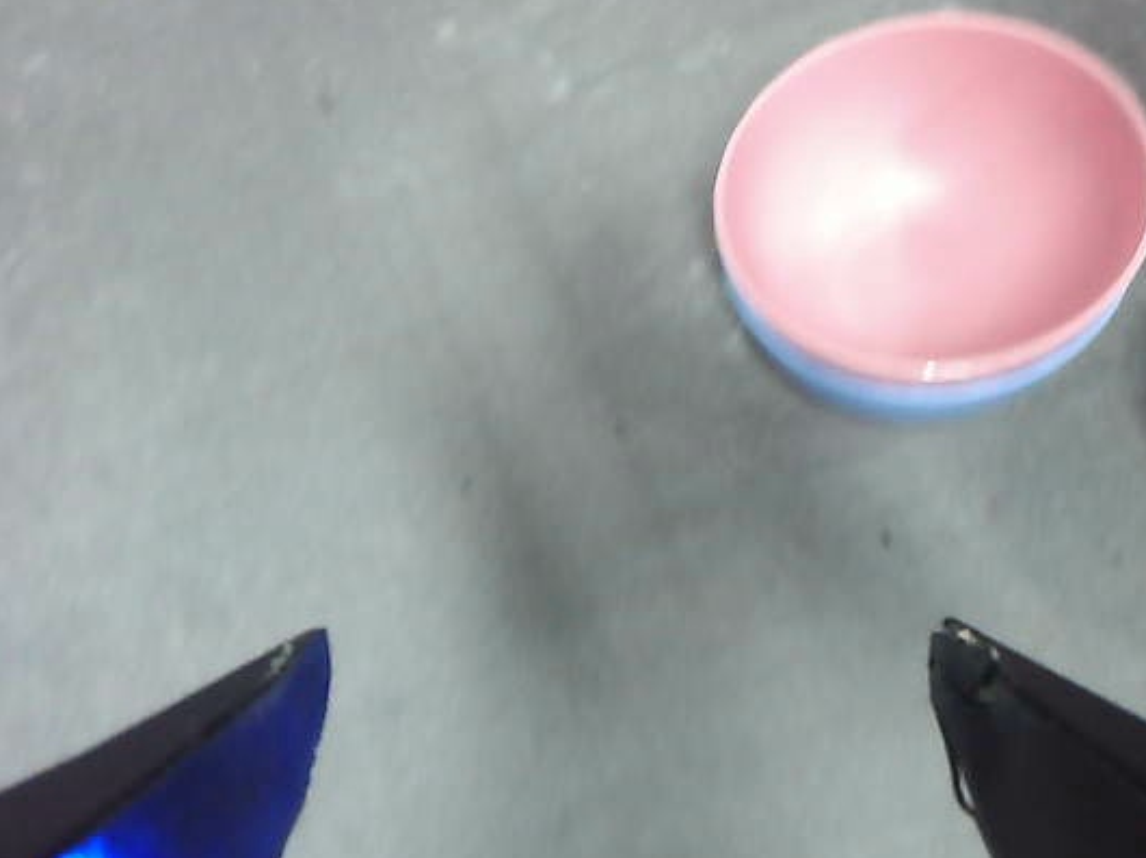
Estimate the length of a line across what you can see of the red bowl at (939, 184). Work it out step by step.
True size ~ 15.7 cm
Opposite edges: (877, 22), (1001, 393)
Size in the image = sqrt((1001 - 877)**2 + (393 - 22)**2) = 391 px
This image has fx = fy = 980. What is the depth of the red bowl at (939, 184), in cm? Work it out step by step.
Distance from the camera = focal length * true size / size in the image = 980 * 15.7 / 391 = 39.4 cm
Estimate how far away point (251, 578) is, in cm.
44.3
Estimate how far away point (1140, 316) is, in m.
0.414
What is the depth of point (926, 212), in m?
0.430
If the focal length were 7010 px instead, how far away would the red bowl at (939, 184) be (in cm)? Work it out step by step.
Distance from the camera = focal length * true size / size in the image = 7010 * 15.7 / 391 = 281.5 cm
